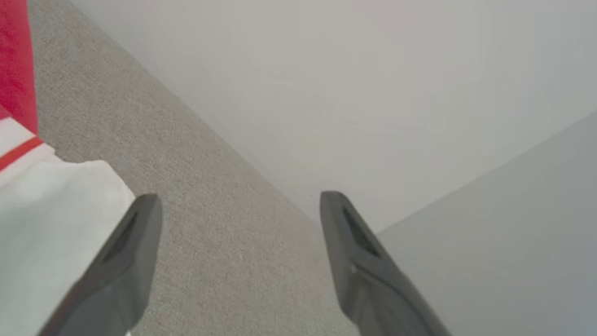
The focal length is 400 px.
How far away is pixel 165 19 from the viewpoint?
1.760 ft

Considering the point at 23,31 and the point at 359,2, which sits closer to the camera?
the point at 23,31

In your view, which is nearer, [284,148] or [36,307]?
[36,307]

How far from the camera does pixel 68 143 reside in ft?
0.764

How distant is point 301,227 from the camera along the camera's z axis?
1.485ft

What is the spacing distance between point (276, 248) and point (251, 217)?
3.7 cm

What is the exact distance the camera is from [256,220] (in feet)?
1.214

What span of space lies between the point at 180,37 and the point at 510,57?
1.636ft

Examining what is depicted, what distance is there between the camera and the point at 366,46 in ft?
1.956

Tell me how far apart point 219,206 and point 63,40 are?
0.607 ft

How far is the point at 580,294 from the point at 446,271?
34.3 centimetres

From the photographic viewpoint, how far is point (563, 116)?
0.717 meters

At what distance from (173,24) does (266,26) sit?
0.437 feet

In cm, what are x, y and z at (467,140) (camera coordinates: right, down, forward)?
(28.7, -4.8, 72.2)

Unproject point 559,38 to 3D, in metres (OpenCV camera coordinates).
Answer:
(0.393, -0.196, 0.633)

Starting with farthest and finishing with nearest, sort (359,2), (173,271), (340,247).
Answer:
1. (359,2)
2. (173,271)
3. (340,247)

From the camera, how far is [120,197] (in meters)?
0.192

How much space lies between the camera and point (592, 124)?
0.747 metres

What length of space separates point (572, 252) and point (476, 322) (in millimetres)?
280

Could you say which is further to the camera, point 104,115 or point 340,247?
point 104,115

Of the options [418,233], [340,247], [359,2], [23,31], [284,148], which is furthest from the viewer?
[418,233]

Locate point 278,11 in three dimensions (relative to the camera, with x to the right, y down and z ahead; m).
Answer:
(-0.027, -0.220, 0.550)

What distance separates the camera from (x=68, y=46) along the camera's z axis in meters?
0.291
